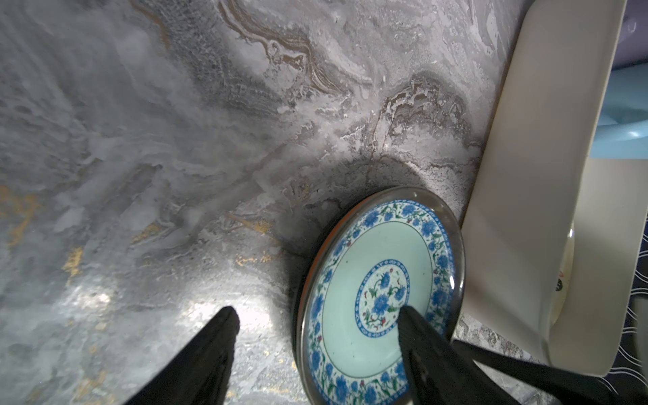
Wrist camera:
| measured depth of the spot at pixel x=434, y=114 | 20 cm |
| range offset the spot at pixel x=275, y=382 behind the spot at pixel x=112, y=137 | 5 cm |
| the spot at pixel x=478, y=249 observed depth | 20 cm |
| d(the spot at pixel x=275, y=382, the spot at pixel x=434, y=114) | 23 cm |
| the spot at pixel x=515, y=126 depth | 21 cm |
